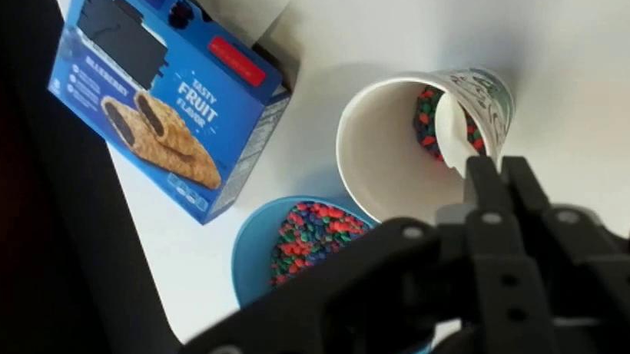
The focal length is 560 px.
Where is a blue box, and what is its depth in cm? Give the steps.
Location: (177, 93)
Opposite edges: (70, 6), (256, 159)
Size in the image = √((256 − 70)² + (159 − 6)²) = 241 px
Physical size ≈ 20.3 cm
Distance from the camera = focal length × physical size ÷ size in the image = 560 × 20.3 ÷ 241 = 47.2 cm
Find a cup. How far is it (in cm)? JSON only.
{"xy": [399, 183], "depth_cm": 34.1}
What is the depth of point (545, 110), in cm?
38.9
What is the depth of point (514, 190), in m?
0.149
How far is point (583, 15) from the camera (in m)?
0.360
